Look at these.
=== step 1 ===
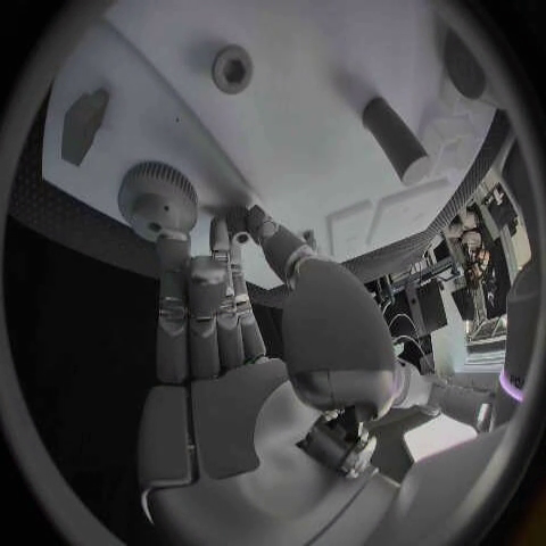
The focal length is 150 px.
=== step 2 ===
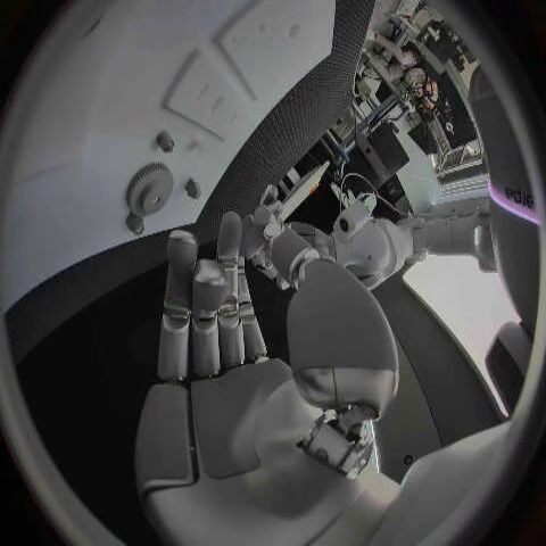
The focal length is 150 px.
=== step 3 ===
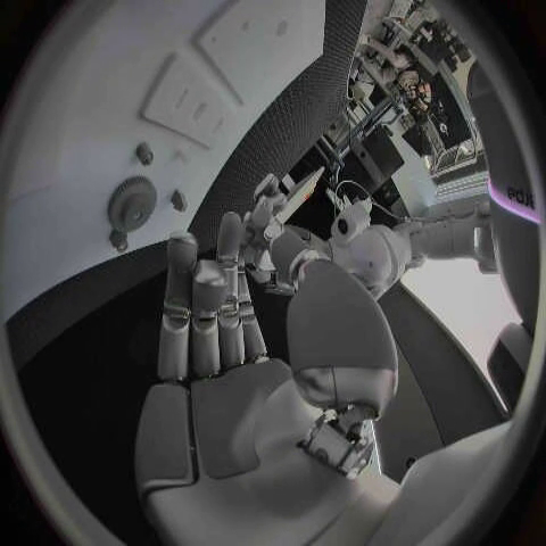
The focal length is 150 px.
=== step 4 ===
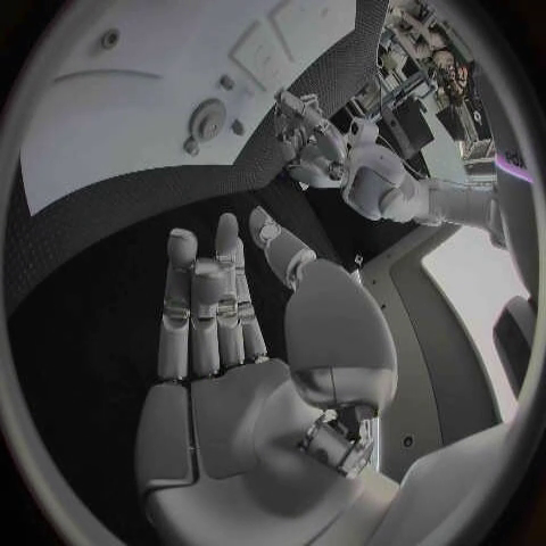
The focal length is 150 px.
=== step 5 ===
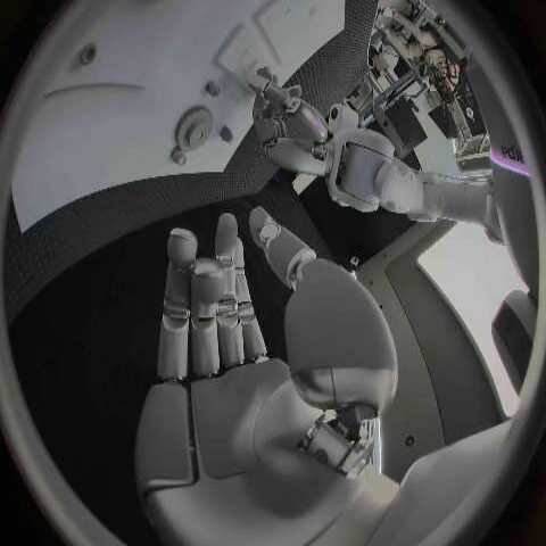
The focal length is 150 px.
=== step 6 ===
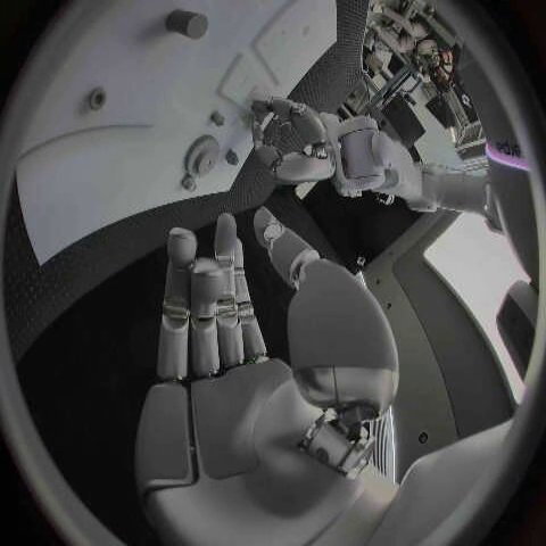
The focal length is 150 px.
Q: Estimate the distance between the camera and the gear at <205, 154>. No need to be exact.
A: Depth: 19 centimeters.
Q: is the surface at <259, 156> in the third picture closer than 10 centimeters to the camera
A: no
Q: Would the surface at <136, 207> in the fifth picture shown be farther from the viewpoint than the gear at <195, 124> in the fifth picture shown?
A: yes
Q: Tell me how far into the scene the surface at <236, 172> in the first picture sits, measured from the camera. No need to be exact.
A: It's roughly 9 centimeters from the lens.
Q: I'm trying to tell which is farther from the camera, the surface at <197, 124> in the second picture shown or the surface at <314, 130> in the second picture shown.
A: The surface at <314, 130> in the second picture shown.
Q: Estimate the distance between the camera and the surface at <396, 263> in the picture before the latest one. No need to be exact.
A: Roughly 172 centimeters from the viewpoint.
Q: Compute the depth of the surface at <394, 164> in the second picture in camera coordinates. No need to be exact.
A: 75 centimeters, roughly.
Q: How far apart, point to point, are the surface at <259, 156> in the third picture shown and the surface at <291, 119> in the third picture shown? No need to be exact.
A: approx 10 centimeters
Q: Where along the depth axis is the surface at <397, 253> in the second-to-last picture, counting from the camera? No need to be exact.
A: Roughly 183 centimeters from the viewpoint.
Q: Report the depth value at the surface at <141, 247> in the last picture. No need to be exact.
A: That's 22 centimeters.
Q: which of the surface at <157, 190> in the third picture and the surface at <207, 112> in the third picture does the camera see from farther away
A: Looks like the surface at <157, 190> in the third picture.
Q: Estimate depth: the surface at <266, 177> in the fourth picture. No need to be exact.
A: Around 65 centimeters.
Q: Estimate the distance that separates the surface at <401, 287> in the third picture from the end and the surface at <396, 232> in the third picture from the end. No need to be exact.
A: It's about 99 centimeters.
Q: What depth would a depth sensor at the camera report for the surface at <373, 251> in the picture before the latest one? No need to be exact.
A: About 223 centimeters from the camera.
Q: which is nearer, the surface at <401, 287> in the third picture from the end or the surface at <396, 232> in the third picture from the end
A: That would be the surface at <401, 287> in the third picture from the end.
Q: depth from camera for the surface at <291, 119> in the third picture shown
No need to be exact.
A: Depth: 27 centimeters.
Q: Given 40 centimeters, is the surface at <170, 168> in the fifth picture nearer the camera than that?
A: yes
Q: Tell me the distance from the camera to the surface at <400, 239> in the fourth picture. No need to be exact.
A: The camera is 197 centimeters from the surface at <400, 239> in the fourth picture.
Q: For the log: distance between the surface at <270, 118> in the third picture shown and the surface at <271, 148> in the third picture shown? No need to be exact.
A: ~10 centimeters
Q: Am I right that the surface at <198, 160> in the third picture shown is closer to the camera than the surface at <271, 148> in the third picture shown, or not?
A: yes
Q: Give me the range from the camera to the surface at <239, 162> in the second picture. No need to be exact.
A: Roughly 28 centimeters.
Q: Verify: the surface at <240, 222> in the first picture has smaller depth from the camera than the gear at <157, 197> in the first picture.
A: no
